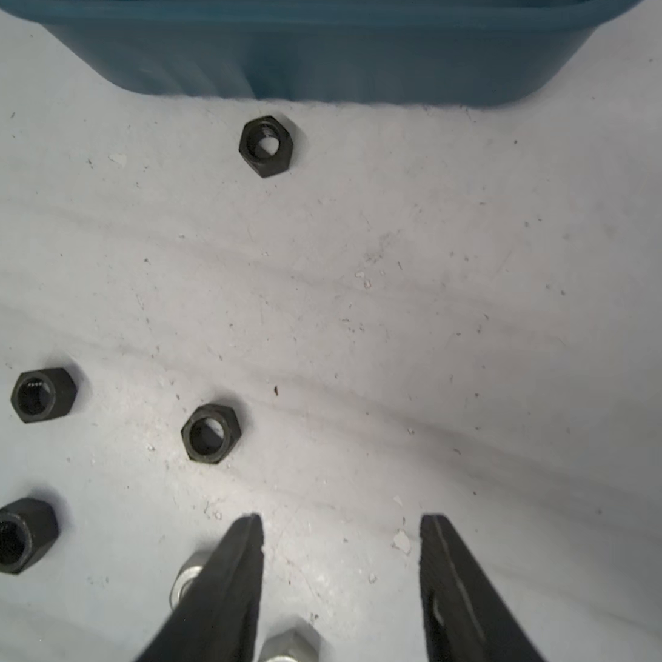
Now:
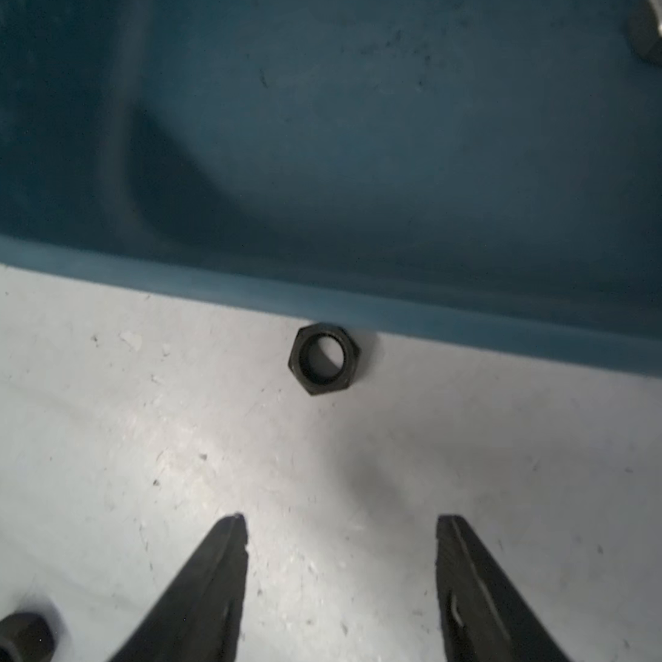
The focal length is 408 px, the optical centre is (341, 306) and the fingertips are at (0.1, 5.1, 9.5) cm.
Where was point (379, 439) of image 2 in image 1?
[311, 205]
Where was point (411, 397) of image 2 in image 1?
[332, 173]
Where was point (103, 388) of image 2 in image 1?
[100, 197]
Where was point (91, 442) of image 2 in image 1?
[93, 238]
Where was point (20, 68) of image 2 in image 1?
out of view
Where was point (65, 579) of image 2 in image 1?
[81, 341]
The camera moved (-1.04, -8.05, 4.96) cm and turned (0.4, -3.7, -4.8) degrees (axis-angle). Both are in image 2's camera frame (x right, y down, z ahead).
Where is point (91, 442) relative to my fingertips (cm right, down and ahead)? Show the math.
In image 1: (93, 238)
Lens distortion: small
With the camera's turn undone = (93, 238) rotated by (-0.4, 3.7, 4.8) degrees = (134, 225)
Disparity in y = 225 − 442 = -217 px
Pixels from centre = 225 − 306 = -81 px
Depth = (focal length × move down − pixels from centre × move ahead) / disparity = (408 × (-8.05) − (-81) × 4.96) / (-217) = (-3284.4 − (-401.76)) / (-217) = -2882.64 / (-217) = 13.3 cm
Right of the camera ≈ -8.1 cm
Down from the camera ≈ 4.1 cm
Offset = (right, down, depth) − fingertips = (-8.1, 4.1, 13.3) − (0.1, 5.1, 9.5) = (-8.2, -1.0, 3.8) cm
Would the fingertips close on that exact spot? no
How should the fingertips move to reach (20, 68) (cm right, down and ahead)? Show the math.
In image 1: out of view, so can't triangulate
Depth ≈ 11.5 cm
Right of the camera ≈ -9.0 cm
Down from the camera ≈ -6.3 cm
Offset = (right, down, depth) − fingertips = (-9.0, -6.3, 11.5) − (0.1, 5.1, 9.5) = (-9.1, -11.4, 2.0) cm
Would the fingertips close on that exact spot? no
